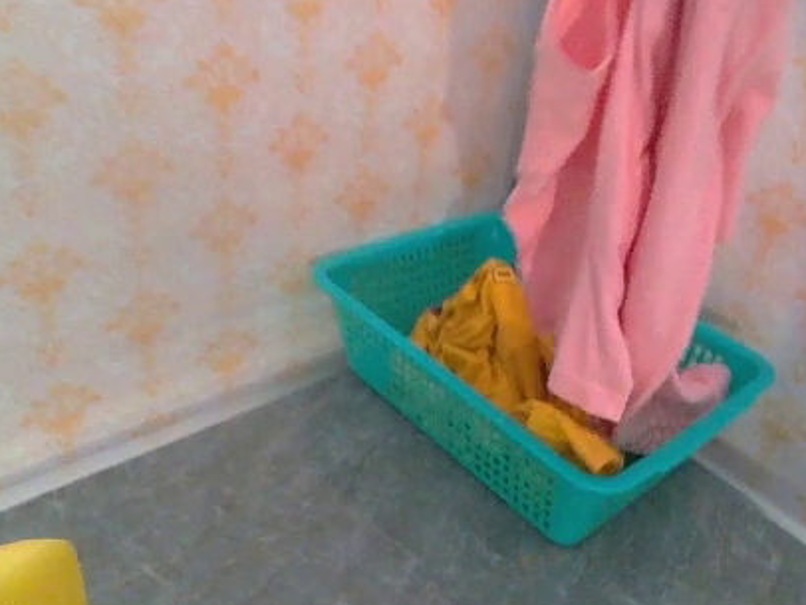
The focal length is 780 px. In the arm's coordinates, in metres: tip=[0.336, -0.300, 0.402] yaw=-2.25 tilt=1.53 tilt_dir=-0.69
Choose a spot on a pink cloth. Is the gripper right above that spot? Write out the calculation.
Pink cloth: pixel (664, 44)
Going straight down, the gripper lands: below the picture
Gap right in the picture ≈ 0.108 m
Gap up in the picture ≈ 0.352 m
Picture right, in the arm's axes = (cos(yaw), sin(yaw)) = (cos(-2.25), sin(-2.25)) = (-0.628, -0.778)
Picture up, in the arm's axes = (-sin(yaw), cos(yaw)) = (0.778, -0.628)
Move = gap right × picture right + gap up × picture up = 0.108 × (-0.628, -0.778) + 0.352 × (0.778, -0.628) = (0.206, -0.305) m
New position = tip + move = (0.336, -0.300) + (0.206, -0.305) = (0.542, -0.605) m
Distance to move = √(0.206² + (-0.305)²) = 0.368 m
Lined up (within 0.02 m)? 0.368 ≥ 0.02, so no
